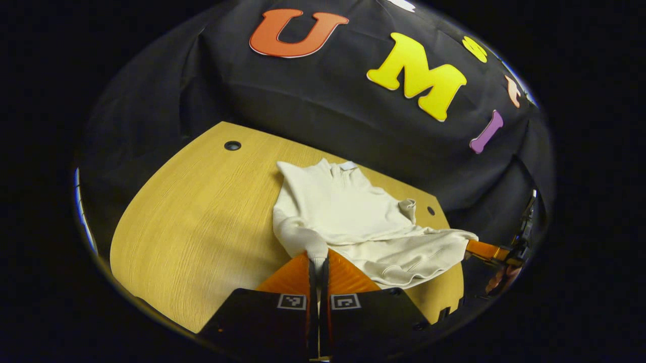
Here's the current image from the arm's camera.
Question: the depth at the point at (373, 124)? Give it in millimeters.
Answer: Looks like 519 millimeters.

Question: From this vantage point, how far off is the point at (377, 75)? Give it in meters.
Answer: 0.377 meters or so.

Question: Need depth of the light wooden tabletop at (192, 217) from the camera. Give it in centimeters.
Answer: Depth: 29.9 centimeters.

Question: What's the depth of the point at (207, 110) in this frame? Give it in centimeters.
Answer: Roughly 46.8 centimeters.

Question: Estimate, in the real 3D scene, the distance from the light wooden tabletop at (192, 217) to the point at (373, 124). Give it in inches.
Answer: About 25.6 inches.

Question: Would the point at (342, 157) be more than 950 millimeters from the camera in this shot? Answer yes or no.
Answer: no

